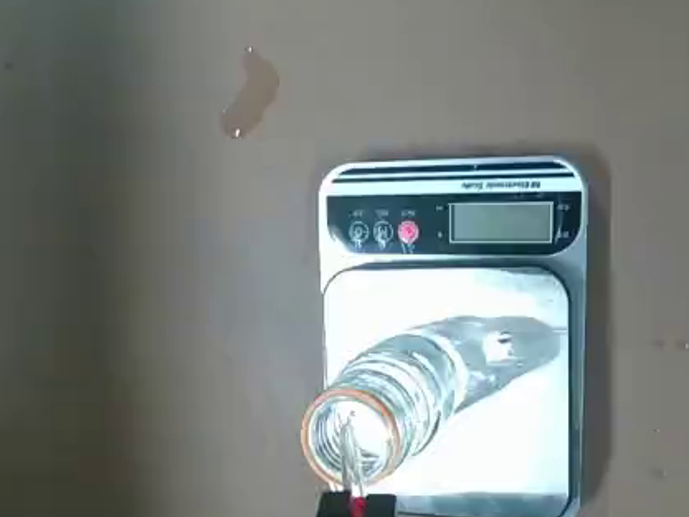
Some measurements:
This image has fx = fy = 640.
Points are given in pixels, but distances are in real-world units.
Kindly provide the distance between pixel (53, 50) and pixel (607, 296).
39.2 cm.
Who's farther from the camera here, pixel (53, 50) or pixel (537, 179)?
Pixel (53, 50).
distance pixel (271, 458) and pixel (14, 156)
28.0 cm.
